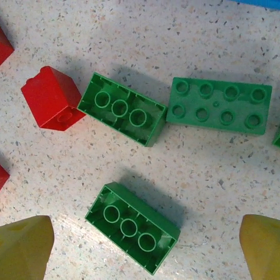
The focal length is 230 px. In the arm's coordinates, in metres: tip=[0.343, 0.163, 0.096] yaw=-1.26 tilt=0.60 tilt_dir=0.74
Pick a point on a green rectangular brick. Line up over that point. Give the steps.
Green rectangular brick: pixel (133, 226)
Going straight down, the gripper lands at: (176, 196)
Error right in the image ≈ -0.030 m
Error up in the image ≈ -0.022 m
Image right, in the arm's axes = (cos(yaw), sin(yaw)) = (cos(-1.26), sin(-1.26)) = (0.306, -0.952)
Image up, in the arm's axes = (-sin(yaw), cos(yaw)) = (0.952, 0.306)
Move = error right * image right + error up * image up = -0.030 * (0.306, -0.952) + (-0.022) * (0.952, 0.306) = (-0.030, 0.022) m
Goal = tip + move = (0.343, 0.163) + (-0.030, 0.022) = (0.313, 0.185) m
Length of the move = sqrt((-0.030)^2 + 0.022^2) = 0.037 m
Lined up to begin with (within 0.02 m)? 0.037 >= 0.02, so no
